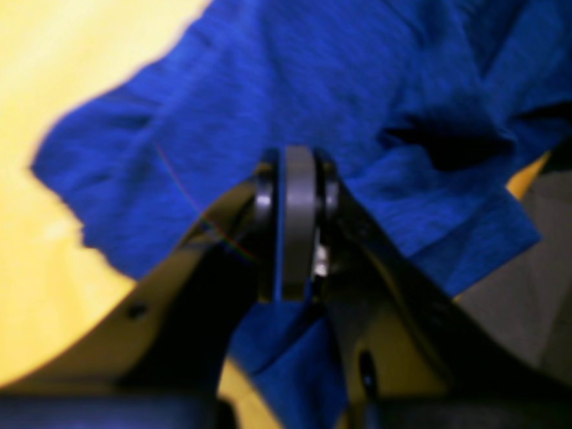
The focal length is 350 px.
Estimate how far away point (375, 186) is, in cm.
15.0
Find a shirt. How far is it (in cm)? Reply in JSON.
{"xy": [342, 90], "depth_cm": 15.2}
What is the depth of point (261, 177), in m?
0.10
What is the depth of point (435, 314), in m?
0.06
